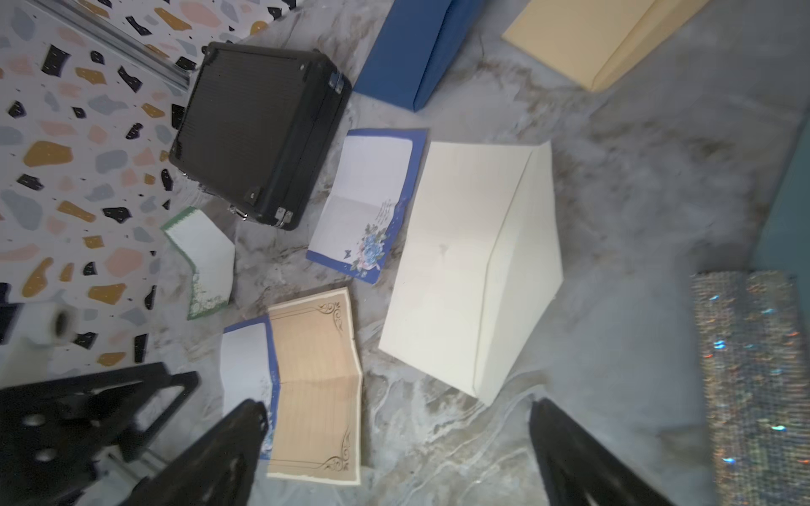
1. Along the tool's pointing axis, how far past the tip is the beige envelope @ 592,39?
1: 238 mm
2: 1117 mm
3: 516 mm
1: 238 mm
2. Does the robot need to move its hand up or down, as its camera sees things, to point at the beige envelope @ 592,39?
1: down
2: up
2: up
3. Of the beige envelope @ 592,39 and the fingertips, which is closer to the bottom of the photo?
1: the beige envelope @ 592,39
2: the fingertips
2: the fingertips
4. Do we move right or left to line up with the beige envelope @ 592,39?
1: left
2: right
2: right
